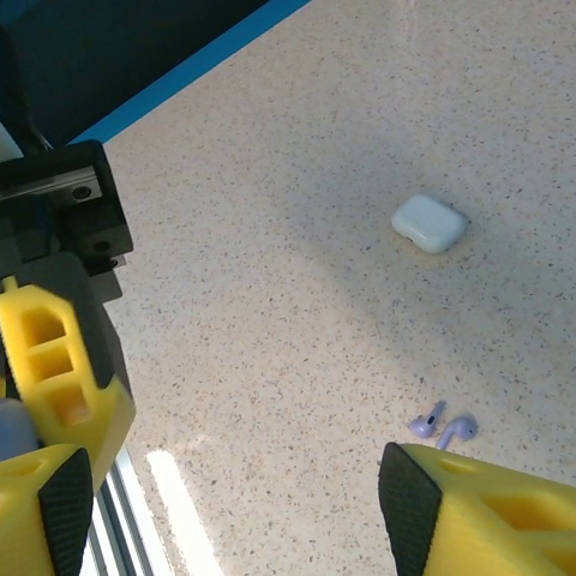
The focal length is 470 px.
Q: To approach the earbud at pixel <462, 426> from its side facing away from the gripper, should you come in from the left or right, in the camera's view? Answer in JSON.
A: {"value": "right"}
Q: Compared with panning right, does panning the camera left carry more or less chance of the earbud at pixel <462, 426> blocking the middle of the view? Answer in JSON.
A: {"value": "less"}
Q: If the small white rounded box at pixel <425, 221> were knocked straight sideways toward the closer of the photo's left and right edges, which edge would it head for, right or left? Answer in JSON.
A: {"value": "right"}
